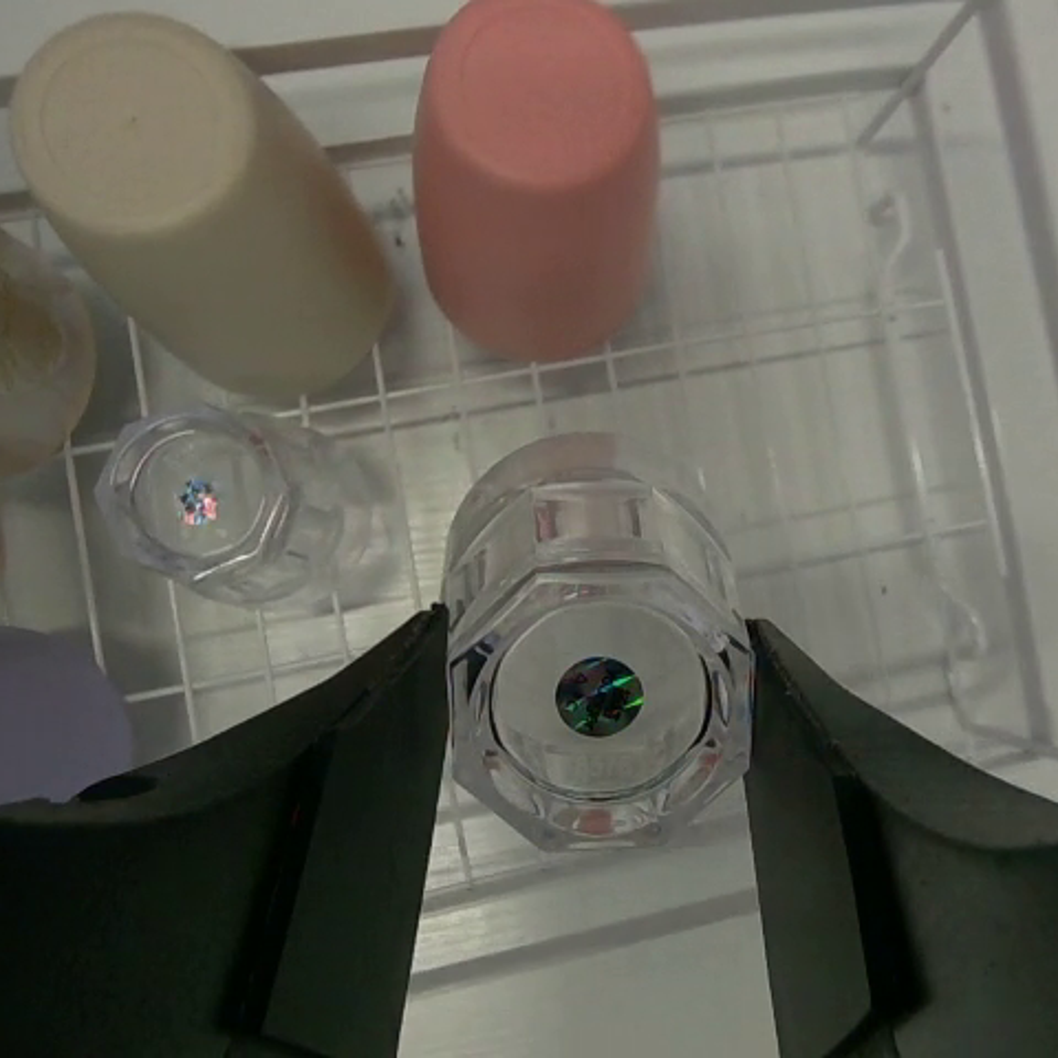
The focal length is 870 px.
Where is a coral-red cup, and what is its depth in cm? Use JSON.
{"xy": [541, 177], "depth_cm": 19.9}
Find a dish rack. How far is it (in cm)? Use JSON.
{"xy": [900, 375], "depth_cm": 36.8}
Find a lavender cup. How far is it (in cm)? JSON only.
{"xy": [9, 717], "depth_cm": 21.7}
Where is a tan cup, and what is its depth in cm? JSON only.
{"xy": [195, 210], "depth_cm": 18.9}
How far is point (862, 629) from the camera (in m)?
0.359
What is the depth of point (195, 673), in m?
0.326
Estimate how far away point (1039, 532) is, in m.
0.371
